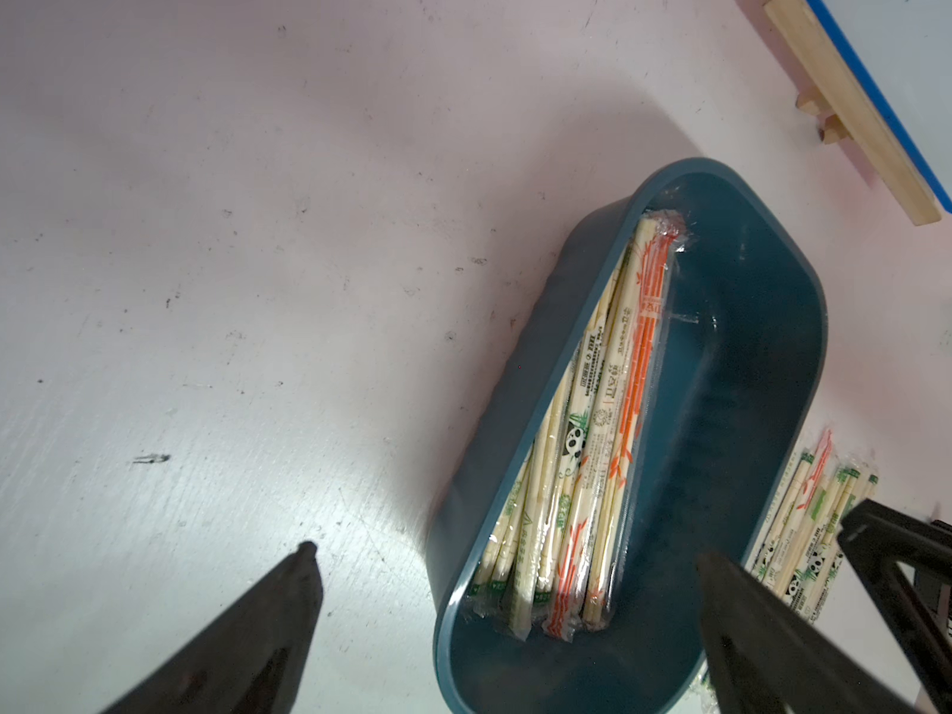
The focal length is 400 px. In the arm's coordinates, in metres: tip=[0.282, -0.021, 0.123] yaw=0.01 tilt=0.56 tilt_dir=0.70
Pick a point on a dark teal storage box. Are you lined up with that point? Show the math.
Dark teal storage box: at (745, 348)
Where the gripper would land: (404, 438)
Error right in the picture: about 0.217 m
Error up in the picture: about 0.032 m
Picture right, in the arm's axes = (cos(yaw), sin(yaw)) = (cos(0.01), sin(0.01)) = (1.000, 0.010)
Picture up, in the arm's axes = (-sin(yaw), cos(yaw)) = (-0.010, 1.000)
Move = error right * picture right + error up * picture up = 0.217 * (1.000, 0.010) + 0.032 * (-0.010, 1.000) = (0.217, 0.034) m
Target = tip + move = (0.282, -0.021) + (0.217, 0.034) = (0.499, 0.013) m
Length of the move = sqrt(0.217^2 + 0.034^2) = 0.220 m
Lined up (within 0.02 m)? 0.220 >= 0.02, so no
